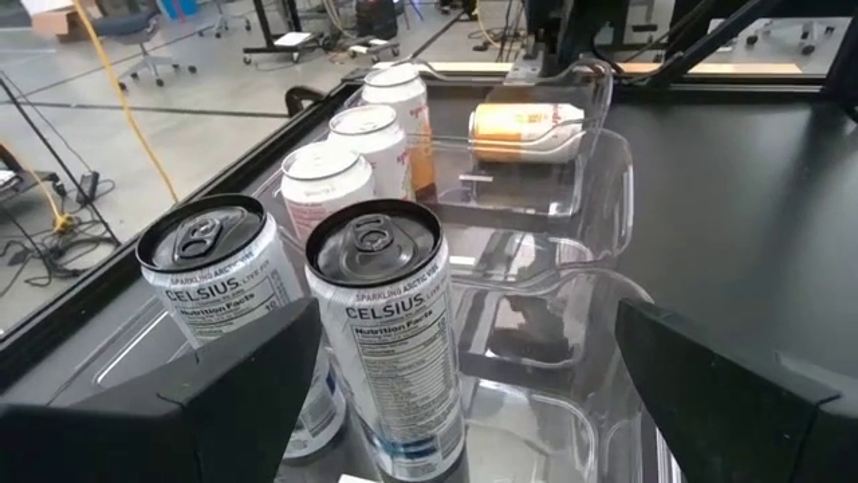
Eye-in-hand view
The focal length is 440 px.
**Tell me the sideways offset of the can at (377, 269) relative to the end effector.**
Estimate: 3.0 cm left.

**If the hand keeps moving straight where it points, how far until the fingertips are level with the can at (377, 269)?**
The can at (377, 269) is 4.8 cm ahead.

